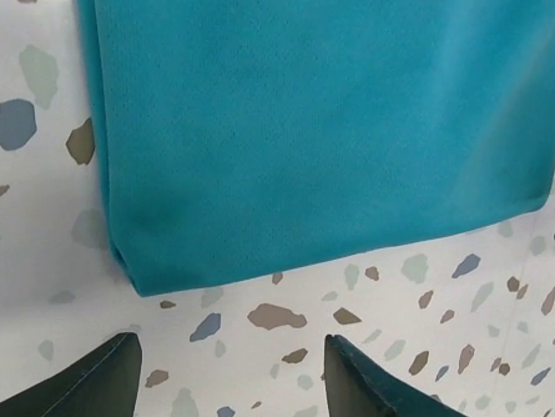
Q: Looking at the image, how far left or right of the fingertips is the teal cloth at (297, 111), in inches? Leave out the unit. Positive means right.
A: +0.9
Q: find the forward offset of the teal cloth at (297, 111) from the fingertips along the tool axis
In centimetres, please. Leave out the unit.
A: 7.0
